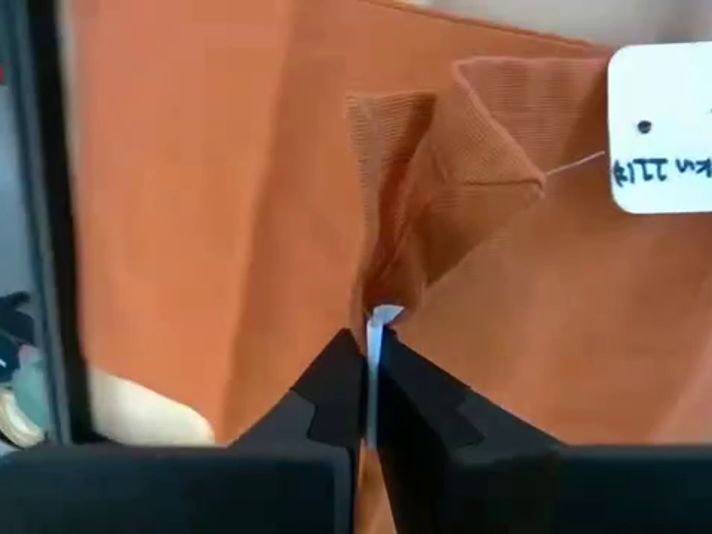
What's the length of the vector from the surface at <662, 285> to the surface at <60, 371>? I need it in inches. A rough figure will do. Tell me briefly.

Roughly 13 in.

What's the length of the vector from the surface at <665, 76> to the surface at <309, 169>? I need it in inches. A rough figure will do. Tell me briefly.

Roughly 5 in.

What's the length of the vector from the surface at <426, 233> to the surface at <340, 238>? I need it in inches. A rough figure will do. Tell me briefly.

Roughly 3 in.

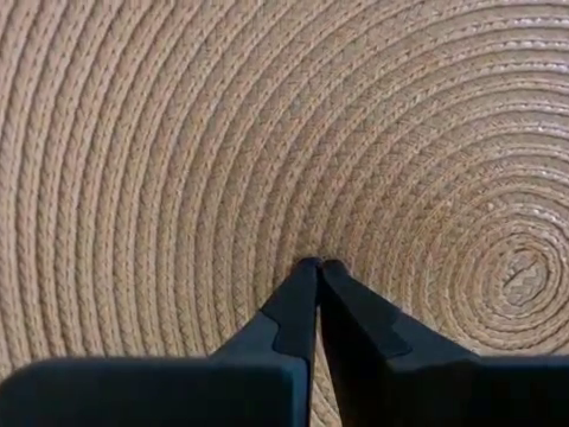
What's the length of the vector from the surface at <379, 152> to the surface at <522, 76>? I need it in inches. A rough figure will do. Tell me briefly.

Roughly 2 in.

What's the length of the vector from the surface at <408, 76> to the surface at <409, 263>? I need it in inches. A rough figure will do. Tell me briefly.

Roughly 2 in.

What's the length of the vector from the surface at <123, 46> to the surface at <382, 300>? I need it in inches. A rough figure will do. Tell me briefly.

Roughly 3 in.

